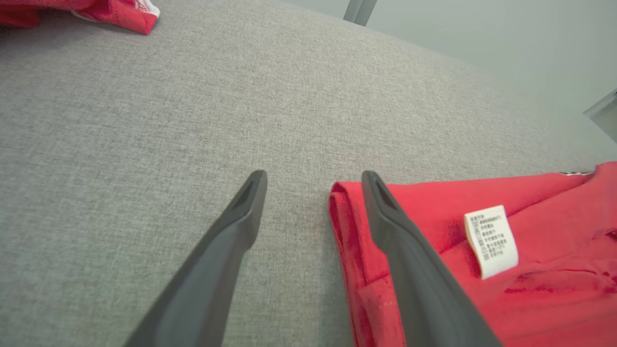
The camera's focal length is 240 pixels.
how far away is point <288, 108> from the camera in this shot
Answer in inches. 6.6 in
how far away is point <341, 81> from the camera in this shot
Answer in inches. 8.1 in
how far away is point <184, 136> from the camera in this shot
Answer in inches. 5.2 in
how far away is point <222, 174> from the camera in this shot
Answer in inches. 5.1 in
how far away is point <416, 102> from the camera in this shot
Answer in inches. 8.7 in
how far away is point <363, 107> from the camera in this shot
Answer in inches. 7.6 in
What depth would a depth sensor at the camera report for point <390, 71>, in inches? 9.5 in
